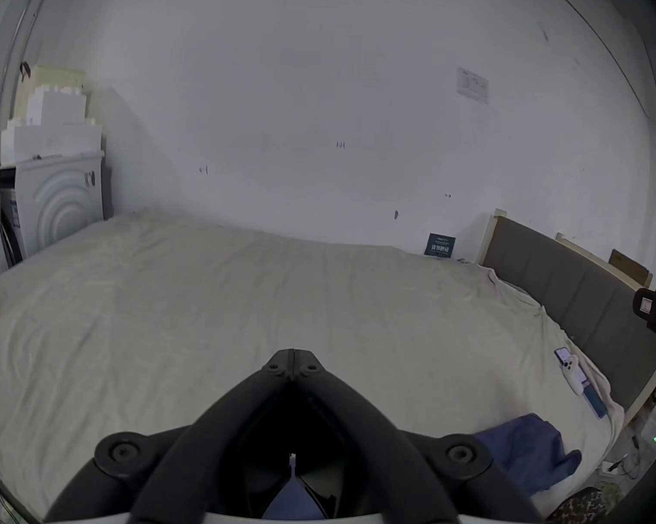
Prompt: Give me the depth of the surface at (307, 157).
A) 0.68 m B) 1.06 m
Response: B)

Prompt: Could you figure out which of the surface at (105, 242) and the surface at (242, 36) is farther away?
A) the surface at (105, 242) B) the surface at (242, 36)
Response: B)

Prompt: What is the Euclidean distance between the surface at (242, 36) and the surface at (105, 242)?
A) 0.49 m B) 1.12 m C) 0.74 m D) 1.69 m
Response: B)

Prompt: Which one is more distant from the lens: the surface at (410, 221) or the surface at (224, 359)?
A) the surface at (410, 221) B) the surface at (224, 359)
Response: A)

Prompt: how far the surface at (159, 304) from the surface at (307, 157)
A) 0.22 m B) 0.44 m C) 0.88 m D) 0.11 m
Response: C)

